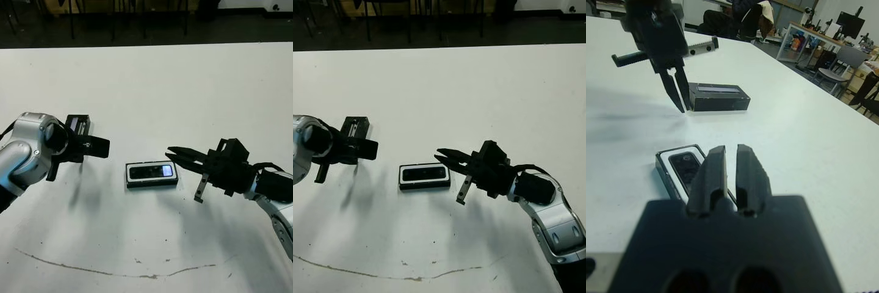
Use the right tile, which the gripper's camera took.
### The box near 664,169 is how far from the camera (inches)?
The depth is 7.0in.

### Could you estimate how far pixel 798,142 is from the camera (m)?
About 0.333m.

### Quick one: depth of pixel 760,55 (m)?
About 0.783m from the camera.

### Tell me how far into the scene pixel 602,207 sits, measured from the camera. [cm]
Its depth is about 15.3cm.

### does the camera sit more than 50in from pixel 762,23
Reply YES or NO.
YES.

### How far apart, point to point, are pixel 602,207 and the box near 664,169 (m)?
Just about 0.060m.

